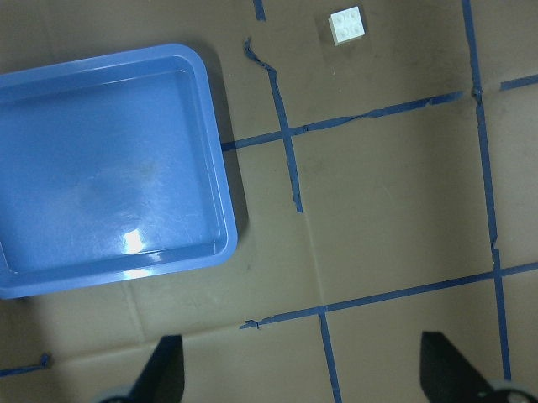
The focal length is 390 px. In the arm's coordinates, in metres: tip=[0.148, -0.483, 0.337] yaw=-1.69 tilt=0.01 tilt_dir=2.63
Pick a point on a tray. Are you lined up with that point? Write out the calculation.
Tray: at (114, 195)
Spot straight below the gripper: (281, 215)
Offset right in the picture: about -0.210 m
Offset up in the picture: about 0.031 m
Picture right, in the arm's axes = (cos(yaw), sin(yaw)) = (cos(-1.69), sin(-1.69)) = (-0.119, -0.993)
Picture up, in the arm's axes = (-sin(yaw), cos(yaw)) = (0.993, -0.119)
Move = offset right * picture right + offset up * picture up = -0.210 * (-0.119, -0.993) + 0.031 * (0.993, -0.119) = (0.056, 0.205) m
Target = tip + move = (0.148, -0.483) + (0.056, 0.205) = (0.204, -0.278) m
Distance to move = sqrt(0.056^2 + 0.205^2) = 0.213 m
Lined up (within 0.02 m)? 0.213 >= 0.02, so no
